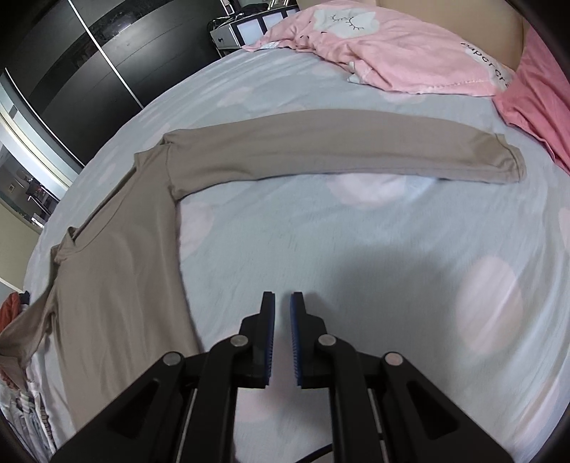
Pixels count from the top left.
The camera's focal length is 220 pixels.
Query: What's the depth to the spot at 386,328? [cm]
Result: 12cm.
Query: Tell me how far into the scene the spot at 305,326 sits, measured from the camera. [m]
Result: 0.09m.
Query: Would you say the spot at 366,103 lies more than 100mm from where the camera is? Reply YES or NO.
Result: YES.
